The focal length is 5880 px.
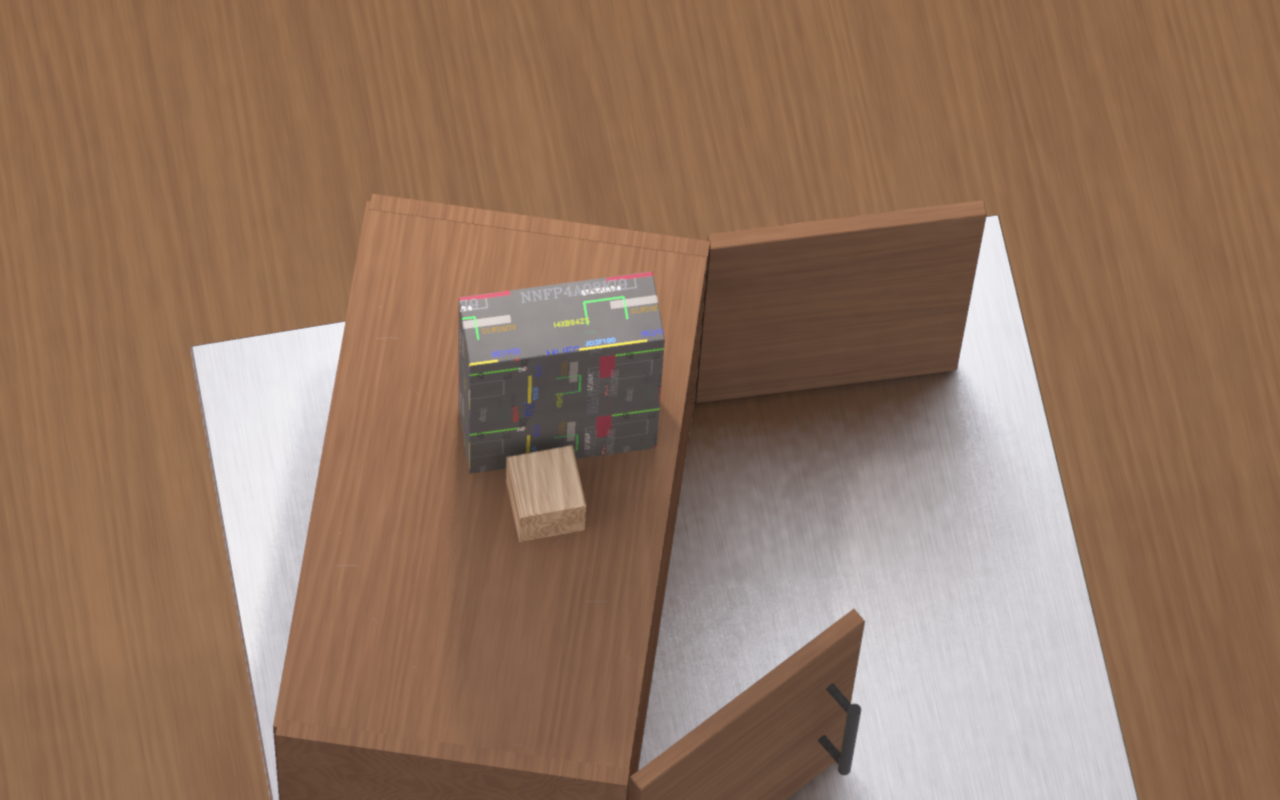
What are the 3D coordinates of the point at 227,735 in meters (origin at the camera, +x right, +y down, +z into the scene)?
(-0.400, 0.325, 5.701)

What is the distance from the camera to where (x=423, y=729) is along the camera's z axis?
4553mm

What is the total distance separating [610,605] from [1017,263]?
1420 millimetres

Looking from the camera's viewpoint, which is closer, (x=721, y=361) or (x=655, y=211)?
(x=721, y=361)

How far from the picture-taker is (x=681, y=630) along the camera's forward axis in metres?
4.93

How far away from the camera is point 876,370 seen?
500.1cm

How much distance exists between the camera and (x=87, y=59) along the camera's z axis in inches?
235.84

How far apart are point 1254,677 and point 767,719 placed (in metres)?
1.23

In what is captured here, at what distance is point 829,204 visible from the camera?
594.8cm

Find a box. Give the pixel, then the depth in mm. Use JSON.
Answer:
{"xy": [560, 369], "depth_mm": 4482}

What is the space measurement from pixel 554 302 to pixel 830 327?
1.596 feet

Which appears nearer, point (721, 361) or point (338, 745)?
point (338, 745)

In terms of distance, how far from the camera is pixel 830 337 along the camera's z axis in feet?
16.15

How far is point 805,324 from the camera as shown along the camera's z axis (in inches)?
192.52

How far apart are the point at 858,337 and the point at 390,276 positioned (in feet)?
1.46

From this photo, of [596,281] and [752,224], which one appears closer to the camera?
[596,281]

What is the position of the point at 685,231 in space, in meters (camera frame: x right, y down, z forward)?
(0.046, -0.170, 5.932)

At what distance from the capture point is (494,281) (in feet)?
15.45
